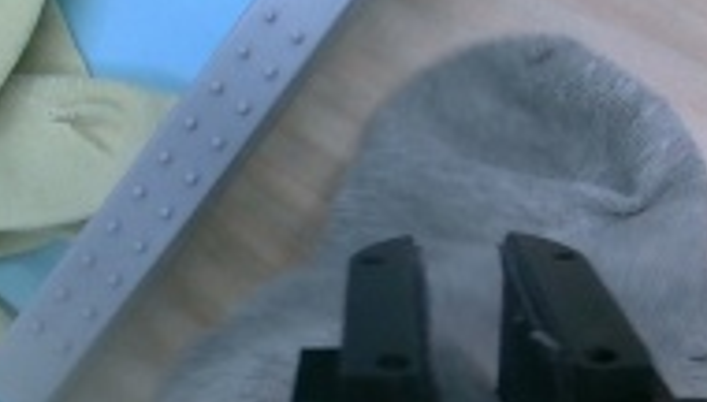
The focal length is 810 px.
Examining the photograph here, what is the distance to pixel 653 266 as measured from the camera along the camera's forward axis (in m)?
0.17

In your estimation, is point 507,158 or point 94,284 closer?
point 94,284

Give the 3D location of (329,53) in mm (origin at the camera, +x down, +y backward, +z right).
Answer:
(-34, -194, -5)

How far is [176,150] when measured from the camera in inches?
4.42

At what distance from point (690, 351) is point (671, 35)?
0.07 m

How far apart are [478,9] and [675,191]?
6.1 cm

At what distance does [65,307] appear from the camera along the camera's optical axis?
11.4 cm

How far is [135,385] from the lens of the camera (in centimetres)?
19.8

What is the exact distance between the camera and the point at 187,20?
0.641 feet

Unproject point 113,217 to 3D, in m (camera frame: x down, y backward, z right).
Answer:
(0.002, -0.112, -0.033)

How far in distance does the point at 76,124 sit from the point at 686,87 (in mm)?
139

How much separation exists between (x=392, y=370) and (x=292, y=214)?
0.12 metres

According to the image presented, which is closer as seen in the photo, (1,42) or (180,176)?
(180,176)

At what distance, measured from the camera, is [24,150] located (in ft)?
0.59

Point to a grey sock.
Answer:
(533, 124)

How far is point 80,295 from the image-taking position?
4.48 inches

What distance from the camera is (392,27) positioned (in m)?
0.19
